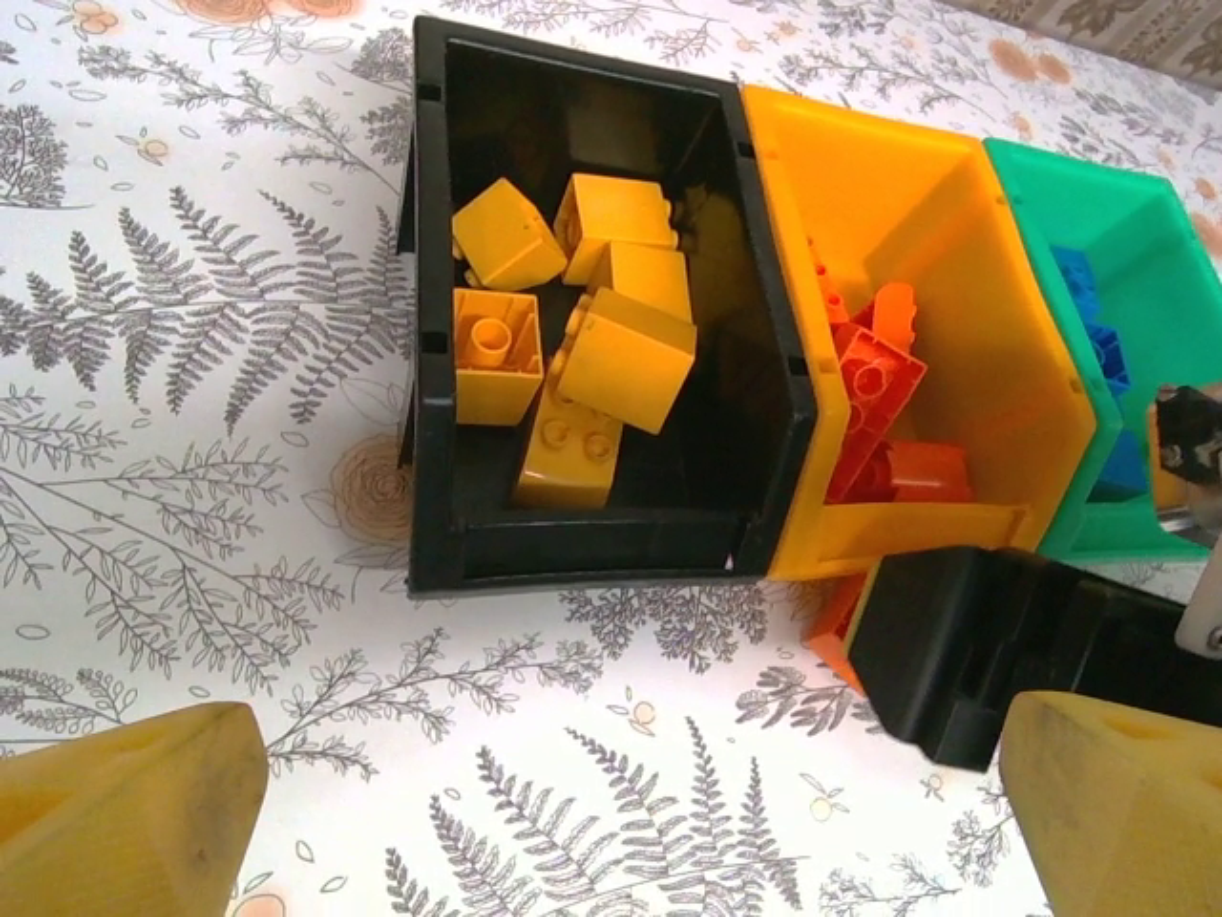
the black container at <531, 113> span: 18 cm
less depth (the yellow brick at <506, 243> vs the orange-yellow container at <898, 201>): The yellow brick
